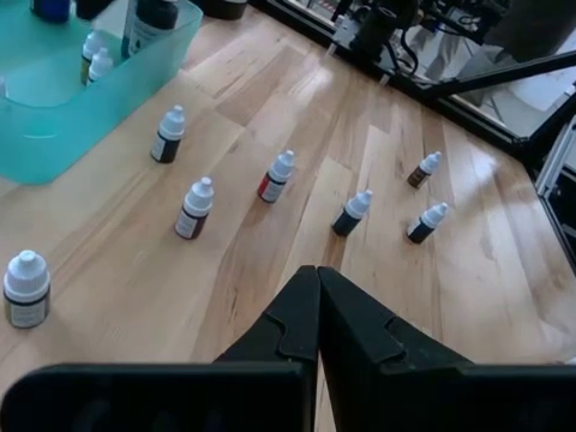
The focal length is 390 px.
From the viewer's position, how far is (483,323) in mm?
343

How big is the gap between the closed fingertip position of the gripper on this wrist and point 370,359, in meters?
0.049

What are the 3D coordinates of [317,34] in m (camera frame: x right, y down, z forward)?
(0.052, -0.319, 0.683)

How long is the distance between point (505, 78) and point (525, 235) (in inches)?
11.83

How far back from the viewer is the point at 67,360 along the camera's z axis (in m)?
0.186

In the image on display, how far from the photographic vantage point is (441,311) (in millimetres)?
331

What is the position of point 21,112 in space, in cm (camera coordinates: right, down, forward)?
(-14.2, -5.5, 20.5)

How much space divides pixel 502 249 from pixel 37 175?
466 millimetres

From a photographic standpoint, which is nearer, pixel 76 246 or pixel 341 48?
pixel 76 246

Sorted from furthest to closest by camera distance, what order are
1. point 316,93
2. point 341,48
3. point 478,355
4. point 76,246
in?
point 341,48 > point 316,93 > point 478,355 > point 76,246

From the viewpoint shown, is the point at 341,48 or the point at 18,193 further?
the point at 341,48

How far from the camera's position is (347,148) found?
462 mm

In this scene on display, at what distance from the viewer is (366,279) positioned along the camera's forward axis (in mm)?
318

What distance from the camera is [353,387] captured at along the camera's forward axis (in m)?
0.069

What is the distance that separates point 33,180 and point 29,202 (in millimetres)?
16

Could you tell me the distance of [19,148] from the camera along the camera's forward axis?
22.2 cm

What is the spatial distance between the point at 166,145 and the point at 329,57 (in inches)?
17.81

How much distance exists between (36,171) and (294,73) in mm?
391

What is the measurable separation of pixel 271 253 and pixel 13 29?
30.9 cm

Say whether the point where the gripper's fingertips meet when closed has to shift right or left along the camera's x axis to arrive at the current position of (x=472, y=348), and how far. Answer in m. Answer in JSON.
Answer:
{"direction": "right", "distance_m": 0.141}

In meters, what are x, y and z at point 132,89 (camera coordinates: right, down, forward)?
(-0.126, -0.102, 0.314)

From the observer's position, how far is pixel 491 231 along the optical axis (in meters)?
0.475

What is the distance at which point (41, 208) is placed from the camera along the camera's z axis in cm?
23.7

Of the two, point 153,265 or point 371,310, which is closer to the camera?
point 371,310

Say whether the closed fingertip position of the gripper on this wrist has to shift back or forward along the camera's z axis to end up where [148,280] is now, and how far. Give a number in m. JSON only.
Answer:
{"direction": "forward", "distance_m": 0.125}

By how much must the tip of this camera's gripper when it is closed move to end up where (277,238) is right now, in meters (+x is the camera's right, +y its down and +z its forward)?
(-0.018, -0.003, 0.198)

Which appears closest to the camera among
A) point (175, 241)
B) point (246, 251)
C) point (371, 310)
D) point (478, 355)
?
point (371, 310)
